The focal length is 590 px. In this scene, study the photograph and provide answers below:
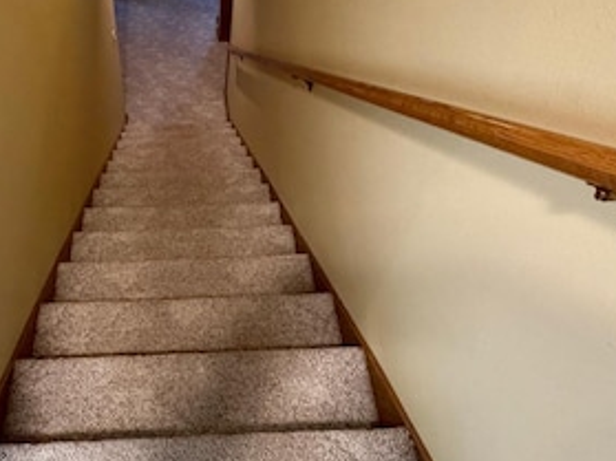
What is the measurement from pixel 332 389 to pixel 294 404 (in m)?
0.11

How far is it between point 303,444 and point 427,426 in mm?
271

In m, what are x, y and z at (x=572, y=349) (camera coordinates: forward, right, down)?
(0.94, 0.34, 0.15)

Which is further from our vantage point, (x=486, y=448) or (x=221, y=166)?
(x=221, y=166)

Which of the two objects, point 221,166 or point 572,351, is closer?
point 572,351

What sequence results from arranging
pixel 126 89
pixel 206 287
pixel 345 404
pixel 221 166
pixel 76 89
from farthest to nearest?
1. pixel 126 89
2. pixel 221 166
3. pixel 76 89
4. pixel 206 287
5. pixel 345 404

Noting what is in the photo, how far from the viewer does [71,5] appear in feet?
8.76

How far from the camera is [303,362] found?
1717mm

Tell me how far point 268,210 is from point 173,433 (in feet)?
5.17

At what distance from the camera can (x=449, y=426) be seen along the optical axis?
4.41 feet

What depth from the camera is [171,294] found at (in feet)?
7.14

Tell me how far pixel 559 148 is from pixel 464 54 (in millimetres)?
423

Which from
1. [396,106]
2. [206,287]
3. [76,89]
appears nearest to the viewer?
[396,106]

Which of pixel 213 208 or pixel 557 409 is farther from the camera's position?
pixel 213 208

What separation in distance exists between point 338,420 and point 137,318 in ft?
2.24

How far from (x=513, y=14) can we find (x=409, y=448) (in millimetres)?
986

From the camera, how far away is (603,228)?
2.77ft

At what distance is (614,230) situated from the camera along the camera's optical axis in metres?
0.83

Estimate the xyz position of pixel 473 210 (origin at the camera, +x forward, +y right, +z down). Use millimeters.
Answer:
(1134, 277, -46)

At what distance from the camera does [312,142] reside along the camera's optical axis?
2.33m

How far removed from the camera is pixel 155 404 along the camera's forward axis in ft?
5.18

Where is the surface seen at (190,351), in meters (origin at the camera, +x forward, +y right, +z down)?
(1.78, -0.36, 0.35)

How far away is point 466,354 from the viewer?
1.23 m
